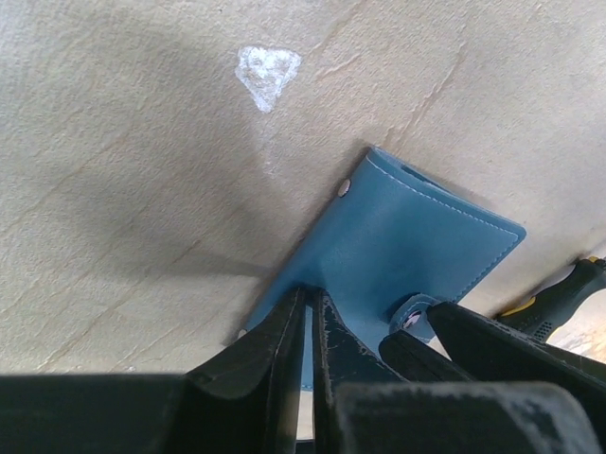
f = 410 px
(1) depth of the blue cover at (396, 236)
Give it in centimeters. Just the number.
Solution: 14.4
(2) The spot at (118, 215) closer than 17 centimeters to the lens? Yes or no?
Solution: Yes
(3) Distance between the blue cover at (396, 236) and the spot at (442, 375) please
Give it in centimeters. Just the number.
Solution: 4.9
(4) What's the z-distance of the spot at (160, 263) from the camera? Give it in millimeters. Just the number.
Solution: 134
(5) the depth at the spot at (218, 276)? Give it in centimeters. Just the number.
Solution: 14.6
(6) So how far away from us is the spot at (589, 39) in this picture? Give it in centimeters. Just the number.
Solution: 13.6
